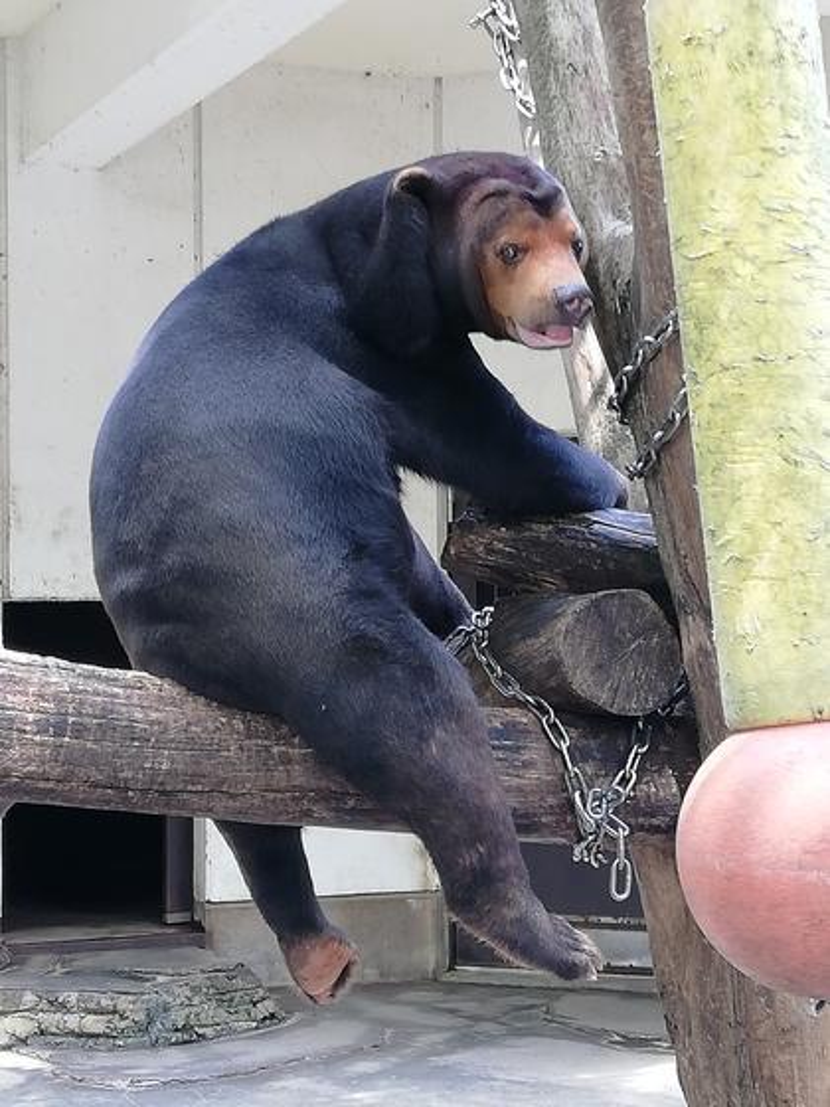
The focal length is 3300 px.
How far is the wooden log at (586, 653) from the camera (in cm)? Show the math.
Endpoints: (489, 648), (680, 648)
Real size ~ 32.1 cm
Apparent size = 680 - 489 = 191 px
Distance from the camera = focal length * real size / apparent size = 3300 * 32.1 / 191 = 554.6 cm
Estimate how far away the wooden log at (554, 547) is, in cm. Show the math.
Endpoints: (445, 547), (660, 554)
Real size ~ 38.0 cm
Apparent size = sqrt((660 - 445)**2 + (554 - 547)**2) = 215 px
Distance from the camera = focal length * real size / apparent size = 3300 * 38.0 / 215 = 583.3 cm
